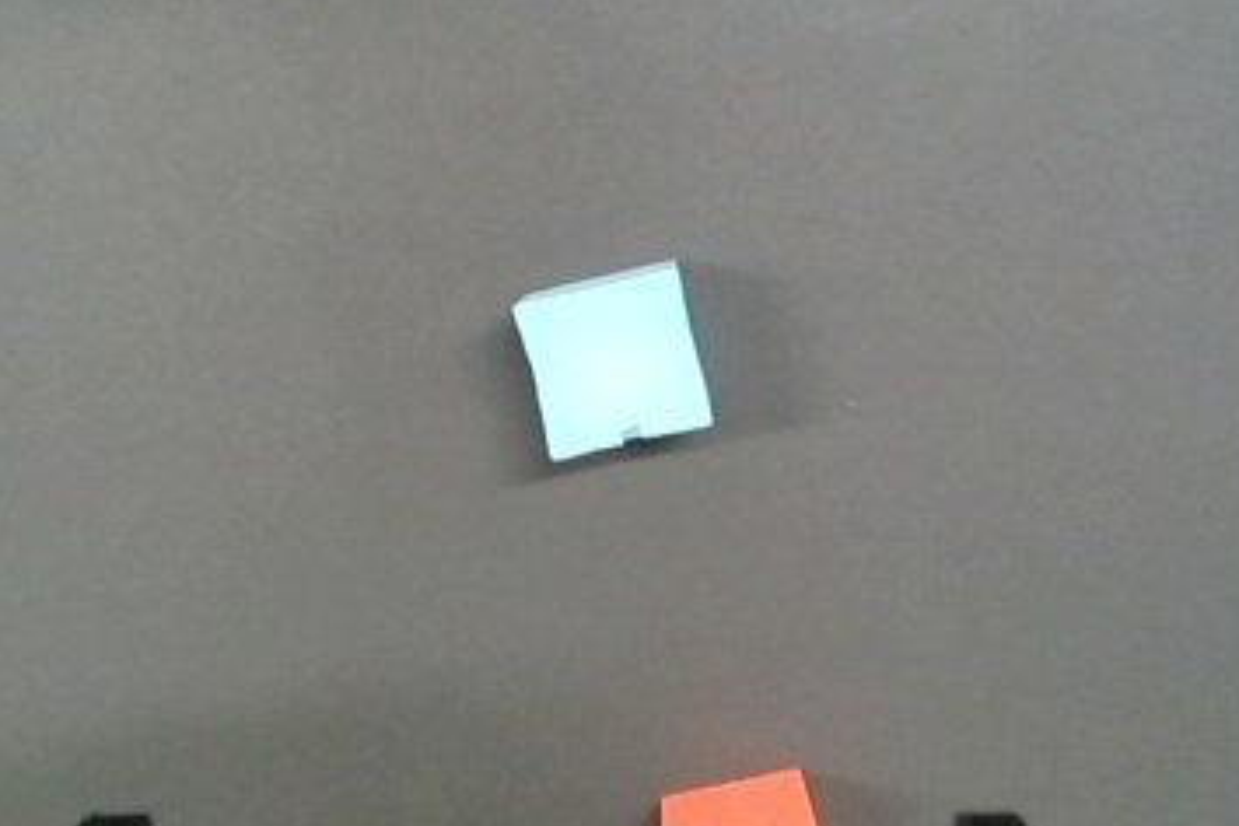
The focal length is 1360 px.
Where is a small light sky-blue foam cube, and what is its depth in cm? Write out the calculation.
Position in the image: (603, 341)
Opposite edges: (594, 281), (631, 442)
Apparent span = √((631 − 594)² + (442 − 281)²) = 165 px
True span ≈ 6.3 cm
Distance = focal length × true span / apparent span = 1360 × 6.3 / 165 = 51.9 cm
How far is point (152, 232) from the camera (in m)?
0.547
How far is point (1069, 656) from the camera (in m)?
0.563
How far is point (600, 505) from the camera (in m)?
0.559
